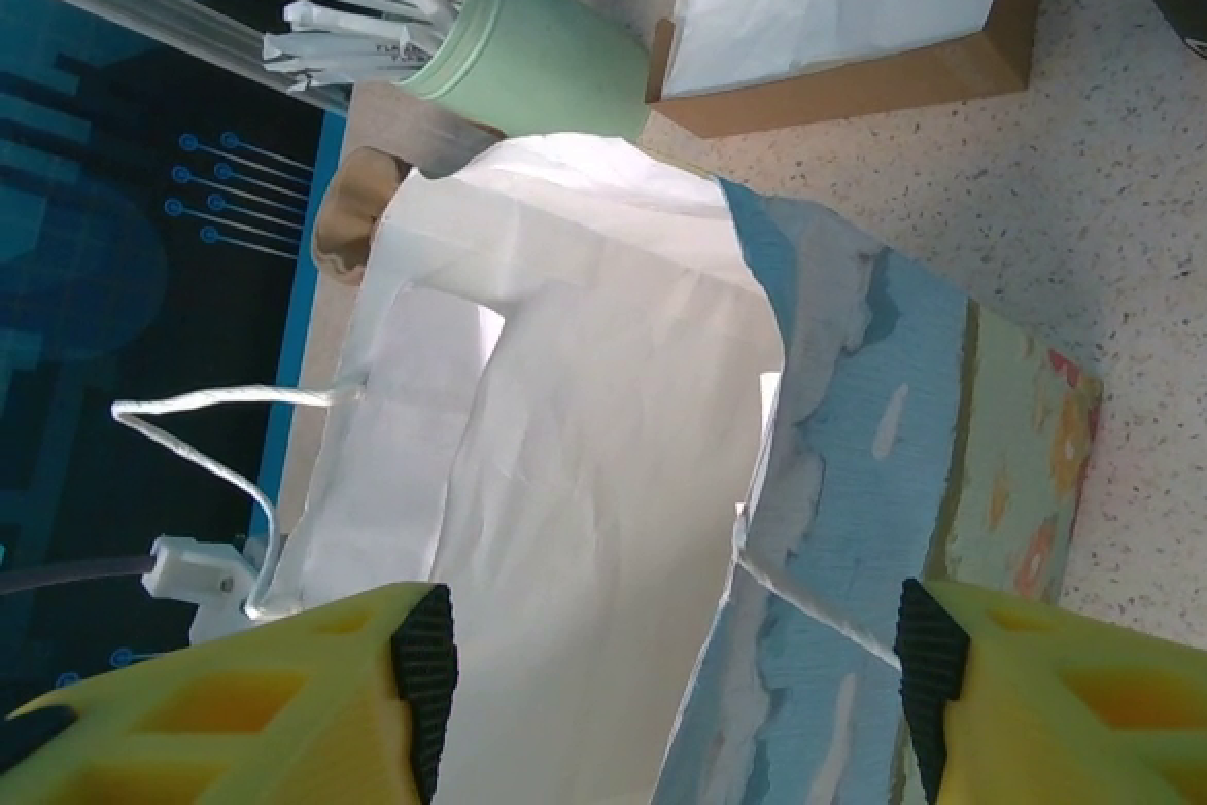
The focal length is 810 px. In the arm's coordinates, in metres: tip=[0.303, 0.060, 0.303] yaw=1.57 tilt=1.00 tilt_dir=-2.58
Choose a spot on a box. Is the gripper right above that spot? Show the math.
Box: at (981, 64)
Where the gripper would land: (1169, 598)
Error right in the image ≈ -0.026 m
Error up in the image ≈ 0.235 m
Image right, in the arm's axes = (cos(yaw), sin(yaw)) = (cos(1.57), sin(1.57)) = (0.001, 1.000)
Image up, in the arm's axes = (-sin(yaw), cos(yaw)) = (-1.000, 0.001)
Move = error right × image right + error up × image up = -0.026 × (0.001, 1.000) + 0.235 × (-1.000, 0.001) = (-0.235, -0.026) m
Target = tip + move = (0.303, 0.060) + (-0.235, -0.026) = (0.068, 0.034) m
Length of the move = √((-0.235)² + (-0.026)²) = 0.236 m
Lined up (within 0.02 m)? 0.236 ≥ 0.02, so no
